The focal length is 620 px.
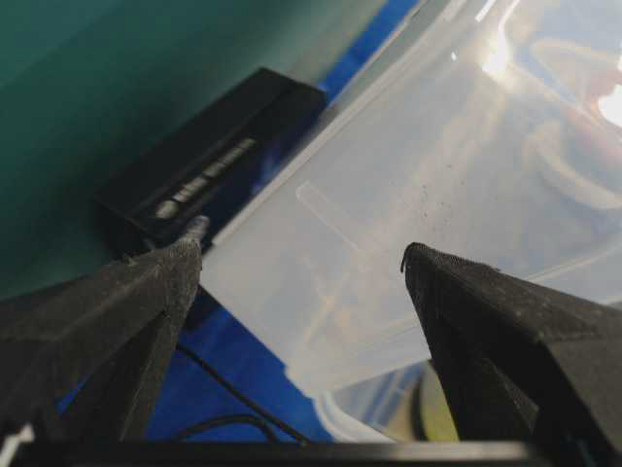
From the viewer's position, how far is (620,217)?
411mm

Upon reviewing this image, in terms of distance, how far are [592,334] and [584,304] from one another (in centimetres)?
1.6

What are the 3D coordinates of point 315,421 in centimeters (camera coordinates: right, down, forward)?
(0.9, 10.7, 34.5)

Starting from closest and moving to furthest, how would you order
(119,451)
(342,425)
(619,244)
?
(119,451), (342,425), (619,244)

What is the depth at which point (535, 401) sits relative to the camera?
0.092 metres

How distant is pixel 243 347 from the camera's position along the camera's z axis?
38.1cm

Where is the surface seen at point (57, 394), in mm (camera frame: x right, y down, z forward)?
(-36, 24, 91)

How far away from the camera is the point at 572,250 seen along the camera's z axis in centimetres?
40.6

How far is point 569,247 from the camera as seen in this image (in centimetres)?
40.8

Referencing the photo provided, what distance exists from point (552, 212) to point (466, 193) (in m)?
0.062

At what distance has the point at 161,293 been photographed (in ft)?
0.439

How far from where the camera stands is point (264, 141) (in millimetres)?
319

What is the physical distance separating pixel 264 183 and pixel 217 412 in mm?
133

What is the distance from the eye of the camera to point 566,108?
0.442 meters

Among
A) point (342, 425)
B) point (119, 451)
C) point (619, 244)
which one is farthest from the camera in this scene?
point (619, 244)

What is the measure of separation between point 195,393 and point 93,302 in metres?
0.265

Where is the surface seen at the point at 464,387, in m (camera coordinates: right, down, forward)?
(0.034, 0.033, 0.129)

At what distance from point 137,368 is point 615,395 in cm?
9.2

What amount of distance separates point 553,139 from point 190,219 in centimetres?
28.3

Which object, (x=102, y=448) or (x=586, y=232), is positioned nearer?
(x=102, y=448)

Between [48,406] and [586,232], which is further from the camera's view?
[586,232]

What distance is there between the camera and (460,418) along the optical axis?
12.9 cm

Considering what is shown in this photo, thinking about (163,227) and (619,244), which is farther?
(619,244)
